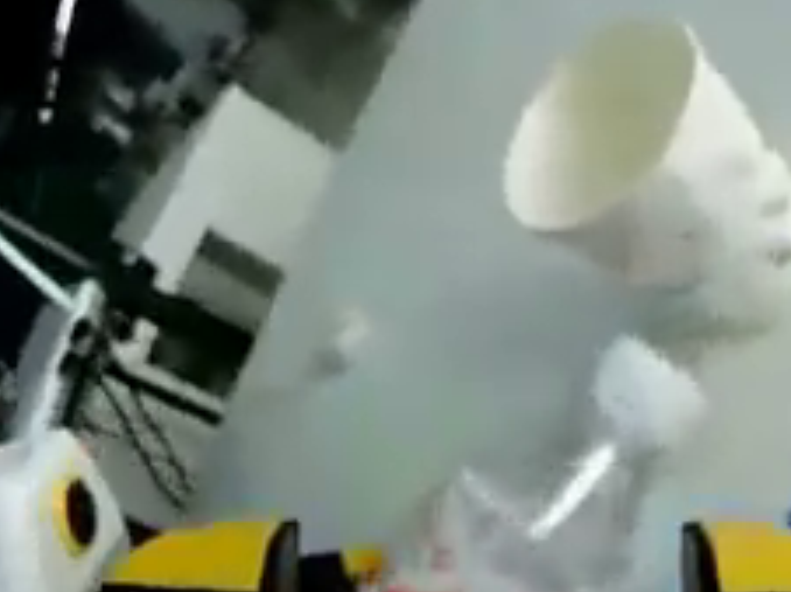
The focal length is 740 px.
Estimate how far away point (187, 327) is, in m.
0.653
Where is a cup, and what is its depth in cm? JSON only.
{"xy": [736, 218], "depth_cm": 18.3}
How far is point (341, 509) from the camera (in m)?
0.351
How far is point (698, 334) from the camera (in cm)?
23.4
